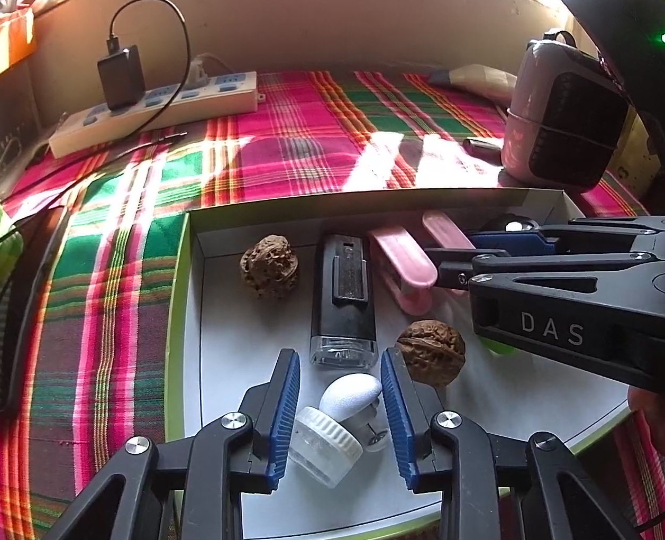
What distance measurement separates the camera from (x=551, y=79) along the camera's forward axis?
16.8cm

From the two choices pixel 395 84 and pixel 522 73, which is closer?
pixel 522 73

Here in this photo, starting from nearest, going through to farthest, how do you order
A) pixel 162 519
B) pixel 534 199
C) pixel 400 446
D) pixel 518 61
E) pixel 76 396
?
1. pixel 162 519
2. pixel 400 446
3. pixel 76 396
4. pixel 534 199
5. pixel 518 61

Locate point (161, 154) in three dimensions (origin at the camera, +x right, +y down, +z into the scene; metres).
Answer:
(-0.151, -0.102, 0.246)

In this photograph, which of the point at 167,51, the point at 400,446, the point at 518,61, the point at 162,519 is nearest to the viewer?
the point at 162,519

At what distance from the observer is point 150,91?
29.9 centimetres

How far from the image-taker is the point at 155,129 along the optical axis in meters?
0.280

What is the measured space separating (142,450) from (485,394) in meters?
0.137

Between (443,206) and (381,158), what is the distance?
0.304ft

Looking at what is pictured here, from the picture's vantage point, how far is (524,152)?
0.219 meters

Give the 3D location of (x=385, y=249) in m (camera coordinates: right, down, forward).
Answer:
(0.025, -0.010, 0.154)

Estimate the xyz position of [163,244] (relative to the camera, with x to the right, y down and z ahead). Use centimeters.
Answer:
(-10.2, -1.6, 17.9)

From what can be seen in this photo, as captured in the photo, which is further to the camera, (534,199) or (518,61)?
(518,61)

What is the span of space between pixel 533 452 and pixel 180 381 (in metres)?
0.115

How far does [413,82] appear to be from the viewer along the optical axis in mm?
401

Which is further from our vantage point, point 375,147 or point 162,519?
point 375,147

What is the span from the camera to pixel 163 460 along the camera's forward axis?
6.5 cm

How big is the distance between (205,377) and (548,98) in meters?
0.282

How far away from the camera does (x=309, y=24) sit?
368 millimetres

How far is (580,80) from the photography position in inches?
6.29

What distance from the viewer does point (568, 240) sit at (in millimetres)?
130

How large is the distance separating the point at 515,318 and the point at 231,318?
0.397ft

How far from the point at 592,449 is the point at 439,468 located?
125mm
